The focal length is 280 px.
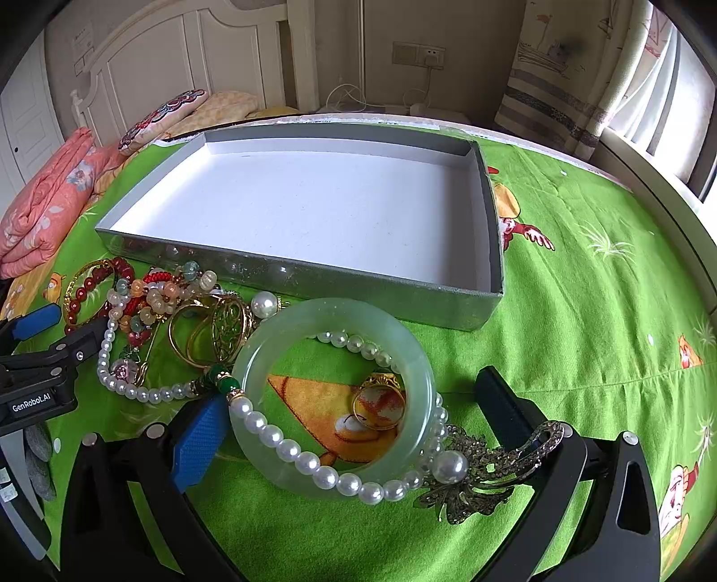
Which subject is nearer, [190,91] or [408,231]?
[408,231]

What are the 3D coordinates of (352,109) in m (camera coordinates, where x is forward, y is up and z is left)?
(0.726, 0.591, 0.029)

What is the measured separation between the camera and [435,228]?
0.546ft

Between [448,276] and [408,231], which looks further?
[408,231]

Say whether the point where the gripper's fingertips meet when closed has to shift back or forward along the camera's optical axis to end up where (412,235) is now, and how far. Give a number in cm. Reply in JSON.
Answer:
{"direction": "forward", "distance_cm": 3.4}

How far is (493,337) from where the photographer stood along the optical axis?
0.123m

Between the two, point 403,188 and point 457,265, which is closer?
point 457,265

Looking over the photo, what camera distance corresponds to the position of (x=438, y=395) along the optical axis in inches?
3.89

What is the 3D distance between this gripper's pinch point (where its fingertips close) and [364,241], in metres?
0.075

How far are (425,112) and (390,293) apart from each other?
899 millimetres

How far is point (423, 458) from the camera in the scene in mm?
82

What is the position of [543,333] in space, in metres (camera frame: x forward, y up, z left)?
(0.122, -0.019, -0.096)

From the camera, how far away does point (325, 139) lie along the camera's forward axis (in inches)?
8.87

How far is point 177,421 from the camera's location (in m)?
0.068

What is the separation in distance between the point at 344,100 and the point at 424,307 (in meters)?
0.959

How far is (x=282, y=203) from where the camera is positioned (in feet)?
0.603

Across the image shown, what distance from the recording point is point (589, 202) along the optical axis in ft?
0.687

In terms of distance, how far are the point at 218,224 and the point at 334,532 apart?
0.195 metres

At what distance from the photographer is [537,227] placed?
6.87 inches

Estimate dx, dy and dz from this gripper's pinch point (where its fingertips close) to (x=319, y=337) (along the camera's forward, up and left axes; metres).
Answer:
(-0.010, 0.019, 0.019)

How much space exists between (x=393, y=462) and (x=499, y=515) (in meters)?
0.056

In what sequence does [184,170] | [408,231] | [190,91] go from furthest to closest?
[190,91]
[184,170]
[408,231]

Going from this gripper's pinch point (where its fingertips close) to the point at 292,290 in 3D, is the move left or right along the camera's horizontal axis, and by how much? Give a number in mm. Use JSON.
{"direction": "left", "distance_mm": 35}

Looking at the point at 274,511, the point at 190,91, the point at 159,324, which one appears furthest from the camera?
the point at 190,91

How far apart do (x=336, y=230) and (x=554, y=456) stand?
0.518ft

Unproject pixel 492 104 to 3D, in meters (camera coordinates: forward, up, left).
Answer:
(0.726, 0.690, -0.470)

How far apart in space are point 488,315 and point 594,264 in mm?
133
